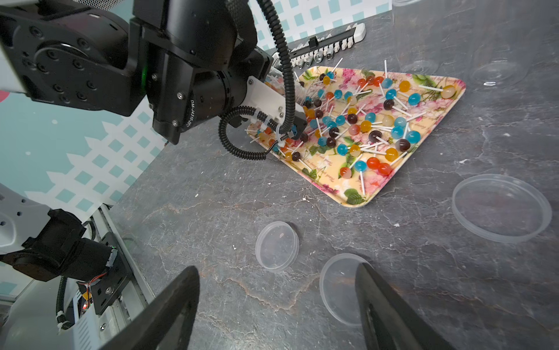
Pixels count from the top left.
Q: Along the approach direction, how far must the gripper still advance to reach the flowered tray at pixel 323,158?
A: 20.6 cm
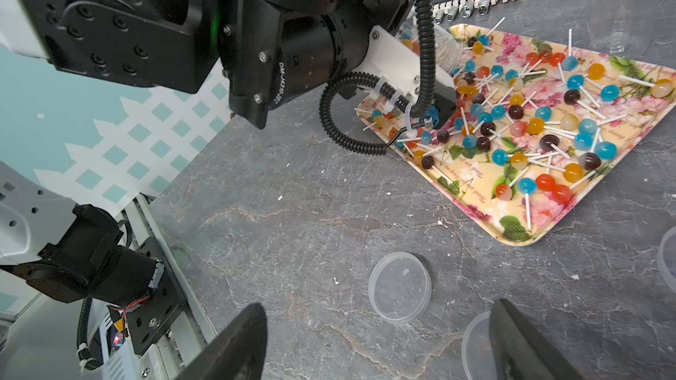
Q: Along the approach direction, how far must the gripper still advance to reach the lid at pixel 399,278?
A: 12.8 cm
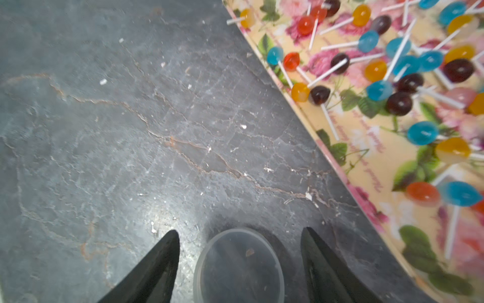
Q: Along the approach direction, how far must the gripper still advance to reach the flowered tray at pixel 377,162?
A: 3.9 cm
